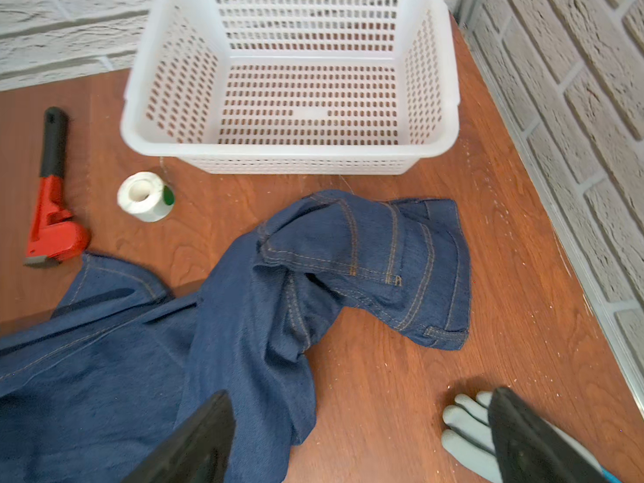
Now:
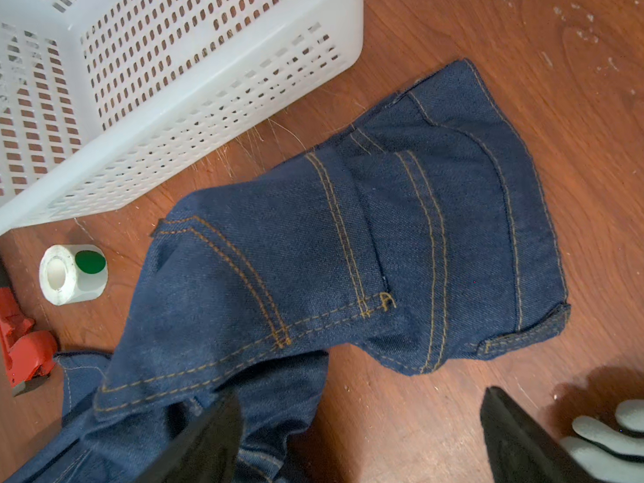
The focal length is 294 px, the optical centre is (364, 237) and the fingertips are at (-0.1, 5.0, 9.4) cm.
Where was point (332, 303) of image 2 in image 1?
[376, 268]
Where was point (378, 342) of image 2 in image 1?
[382, 303]
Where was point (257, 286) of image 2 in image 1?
[355, 241]
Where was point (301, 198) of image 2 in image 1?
[384, 217]
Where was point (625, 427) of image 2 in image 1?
[478, 400]
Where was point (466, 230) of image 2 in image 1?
[440, 267]
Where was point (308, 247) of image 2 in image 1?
[378, 237]
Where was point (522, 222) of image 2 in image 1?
[460, 279]
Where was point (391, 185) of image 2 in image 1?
[417, 232]
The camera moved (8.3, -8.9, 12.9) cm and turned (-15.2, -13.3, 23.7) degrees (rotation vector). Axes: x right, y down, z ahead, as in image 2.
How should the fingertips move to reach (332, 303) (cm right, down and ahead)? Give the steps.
Match in image 1: (376, 268)
Lens distortion: small
Without the rotation = (376, 268) rotated by (15.2, 13.3, -23.7) degrees = (441, 169)
Disparity in y = 169 - 303 = -134 px
Pixels from centre = 169 - 237 = -68 px
Depth = (focal length * move down - pixels from centre * move ahead) / disparity = (294 * (-8.9) - (-68) * 12.9) / (-134) = (-2616.6 - (-877.2)) / (-134) = -1739.4 / (-134) = 13.0 cm
Right of the camera ~ -1.4 cm
Down from the camera ~ 2.7 cm
Offset = (right, down, depth) - fingertips = (-1.4, 2.7, 13.0) - (-0.1, 5.0, 9.4) = (-1.3, -2.3, 3.6) cm
Is that point where the fingertips would close? no
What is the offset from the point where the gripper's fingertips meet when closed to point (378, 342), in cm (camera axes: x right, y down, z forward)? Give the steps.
Match in image 1: (382, 303)
Lens distortion: small
Without the rotation = (382, 303) rotated by (15.2, 13.3, -23.7) degrees = (460, 200)
Disparity in y = 200 - 342 = -142 px
Pixels from centre = 200 - 237 = -37 px
Depth = (focal length * move down - pixels from centre * move ahead) / disparity = (294 * (-8.9) - (-37) * 12.9) / (-142) = (-2616.6 - (-477.3)) / (-142) = -2139.3 / (-142) = 15.1 cm
Right of the camera ~ 0.7 cm
Down from the camera ~ 5.0 cm
Offset = (right, down, depth) - fingertips = (0.7, 5.0, 15.1) - (-0.1, 5.0, 9.4) = (0.8, 0.0, 5.7) cm
Is that point where the fingertips would close? no
